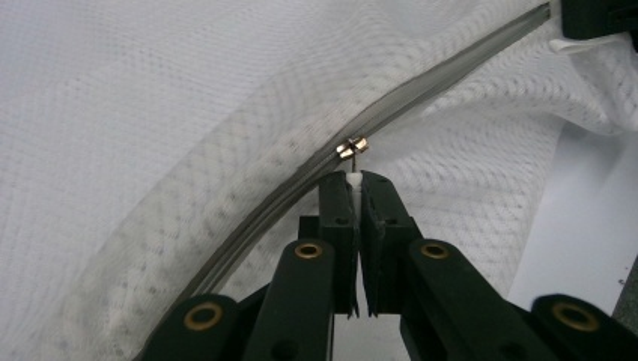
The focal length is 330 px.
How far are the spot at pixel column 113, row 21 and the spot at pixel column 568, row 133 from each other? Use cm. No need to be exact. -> around 32 cm
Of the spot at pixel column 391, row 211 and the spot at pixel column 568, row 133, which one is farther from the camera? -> the spot at pixel column 568, row 133
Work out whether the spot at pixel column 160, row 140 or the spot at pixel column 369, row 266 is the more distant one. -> the spot at pixel column 160, row 140
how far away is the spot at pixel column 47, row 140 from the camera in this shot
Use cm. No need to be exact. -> around 18 cm
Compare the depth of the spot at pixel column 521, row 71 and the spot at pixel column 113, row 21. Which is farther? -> the spot at pixel column 113, row 21
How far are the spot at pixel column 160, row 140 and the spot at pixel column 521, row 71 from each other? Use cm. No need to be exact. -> around 20 cm
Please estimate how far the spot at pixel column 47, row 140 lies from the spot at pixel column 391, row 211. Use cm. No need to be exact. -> around 20 cm
